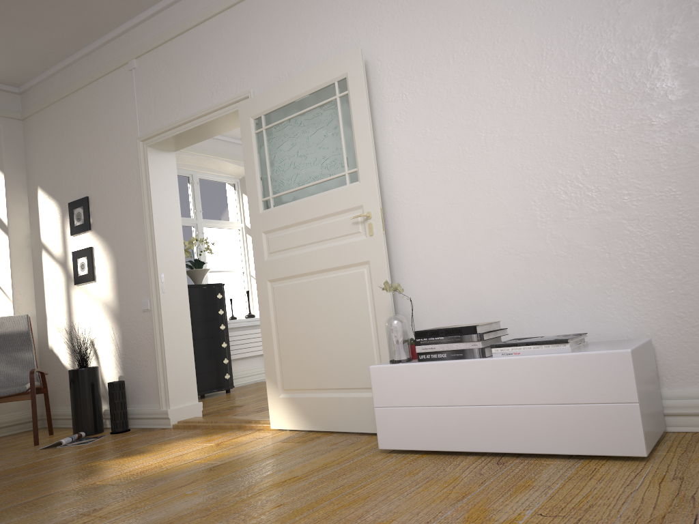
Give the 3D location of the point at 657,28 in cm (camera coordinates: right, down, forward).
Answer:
(127, -105, 271)

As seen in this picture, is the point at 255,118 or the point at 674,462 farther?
the point at 255,118

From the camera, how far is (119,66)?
4.91 meters

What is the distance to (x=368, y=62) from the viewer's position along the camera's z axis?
141 inches

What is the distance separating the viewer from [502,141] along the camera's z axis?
10.2 ft

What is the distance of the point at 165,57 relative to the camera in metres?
4.62

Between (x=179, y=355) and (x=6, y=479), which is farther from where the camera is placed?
(x=179, y=355)

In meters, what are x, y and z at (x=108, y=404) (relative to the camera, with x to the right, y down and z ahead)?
(-2.19, 1.17, 5.00)

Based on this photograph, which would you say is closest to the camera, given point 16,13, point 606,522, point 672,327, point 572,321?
point 606,522

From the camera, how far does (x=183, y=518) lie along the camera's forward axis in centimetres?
224

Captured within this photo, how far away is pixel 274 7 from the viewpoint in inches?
157

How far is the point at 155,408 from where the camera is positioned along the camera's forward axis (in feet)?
15.2

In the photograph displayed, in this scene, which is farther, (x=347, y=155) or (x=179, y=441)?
(x=179, y=441)

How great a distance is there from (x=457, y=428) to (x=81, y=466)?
225 centimetres

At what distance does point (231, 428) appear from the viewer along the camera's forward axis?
13.8 ft

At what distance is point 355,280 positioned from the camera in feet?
11.3

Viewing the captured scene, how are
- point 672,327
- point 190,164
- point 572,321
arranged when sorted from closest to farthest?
1. point 672,327
2. point 572,321
3. point 190,164

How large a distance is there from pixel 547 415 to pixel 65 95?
4964 millimetres

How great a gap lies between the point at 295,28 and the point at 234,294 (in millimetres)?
4991

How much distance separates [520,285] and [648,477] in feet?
3.85

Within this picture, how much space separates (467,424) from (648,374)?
776 millimetres

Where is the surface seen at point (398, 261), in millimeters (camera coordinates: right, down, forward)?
(144, -6, 3452)

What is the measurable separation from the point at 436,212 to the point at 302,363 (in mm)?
1256
